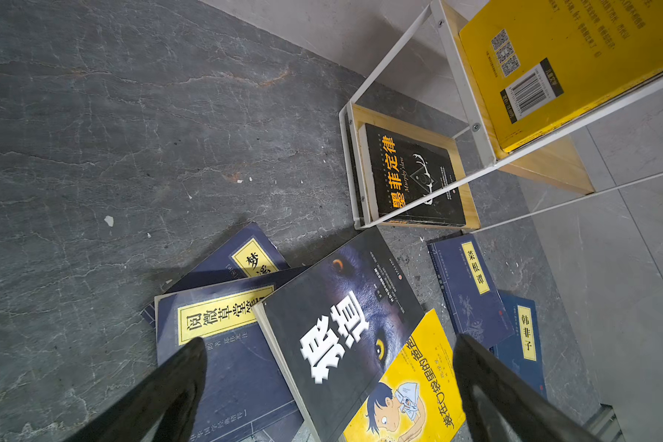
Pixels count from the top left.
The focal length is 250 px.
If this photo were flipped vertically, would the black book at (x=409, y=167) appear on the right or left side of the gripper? right
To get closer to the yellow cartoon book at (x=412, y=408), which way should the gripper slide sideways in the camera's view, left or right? right
